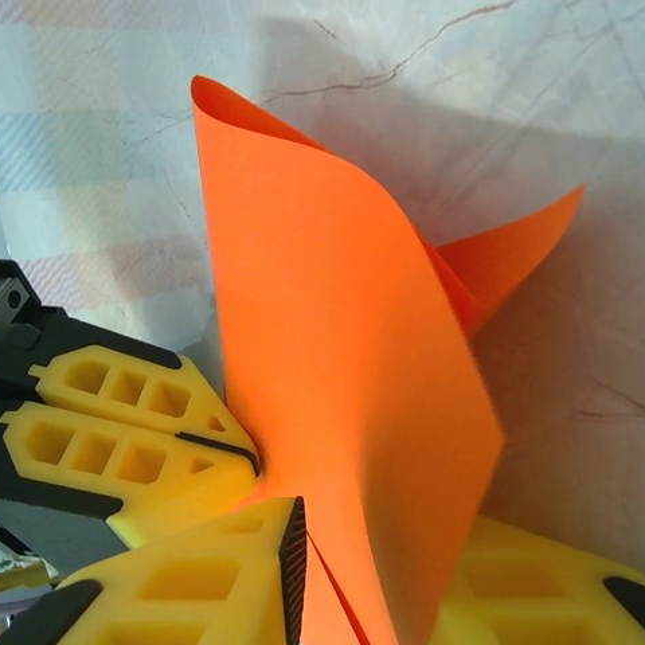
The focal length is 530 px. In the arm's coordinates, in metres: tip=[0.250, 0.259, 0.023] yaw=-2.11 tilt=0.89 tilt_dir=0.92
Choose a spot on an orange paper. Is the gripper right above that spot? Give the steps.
Orange paper: pixel (356, 393)
Where the gripper would land: (362, 515)
Error right in the image ~ -0.003 m
Error up in the image ~ 0.023 m
Image right, in the arm's axes = (cos(yaw), sin(yaw)) = (cos(-2.11), sin(-2.11)) = (-0.513, -0.858)
Image up, in the arm's axes = (-sin(yaw), cos(yaw)) = (0.858, -0.513)
Move = error right * image right + error up * image up = -0.003 * (-0.513, -0.858) + 0.023 * (0.858, -0.513) = (0.021, -0.009) m
Target = tip + move = (0.250, 0.259) + (0.021, -0.009) = (0.271, 0.250) m
Length of the move = sqrt(0.021**2 + (-0.009)**2) = 0.023 m
Lined up (within 0.02 m)? 0.023 >= 0.02, so no
